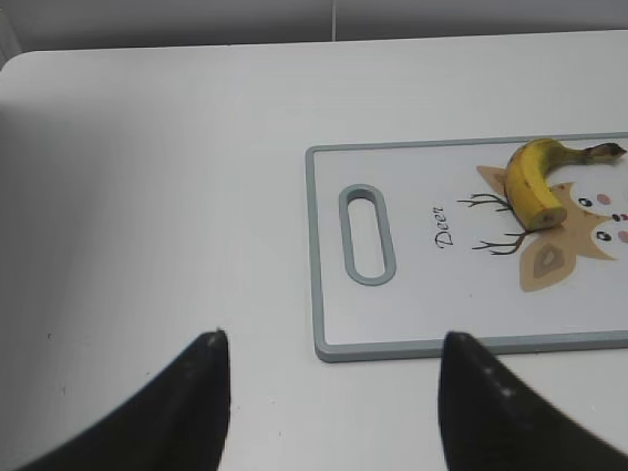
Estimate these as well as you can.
### Let me know the depth of pixel (361, 244).
A. 45 centimetres B. 22 centimetres
A

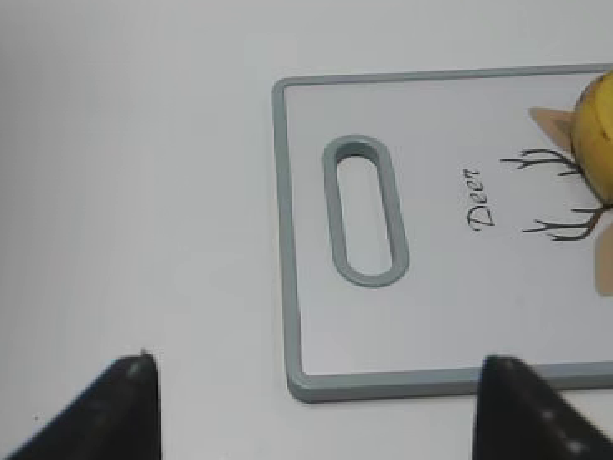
### Let me know the depth of pixel (351, 95).
A. 85 centimetres B. 141 centimetres C. 52 centimetres D. 32 centimetres
C

